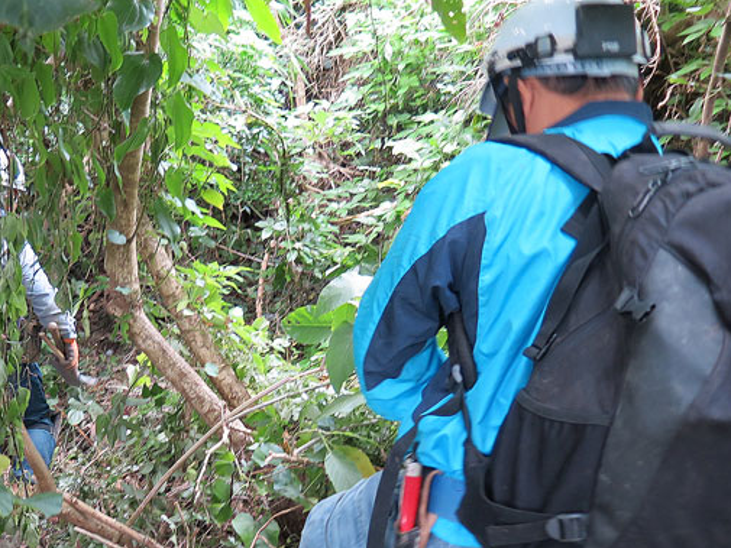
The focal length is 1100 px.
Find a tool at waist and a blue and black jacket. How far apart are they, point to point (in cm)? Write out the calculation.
Tool at waist: pixel (411, 532), depth ~ 173.6 cm
Blue and black jacket: pixel (481, 279), depth ~ 162.3 cm
Offset in the image plane ~ 39.9 cm
Depth offset = 173.6 - 162.3 = 11.3 cm
Distance = sqrt(offset in the image plane**2 + depth offset**2) = sqrt(39.9**2 + 11.3**2) = 41.5 cm
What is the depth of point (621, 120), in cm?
165.1
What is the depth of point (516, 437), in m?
1.594
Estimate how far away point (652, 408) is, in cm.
145.5
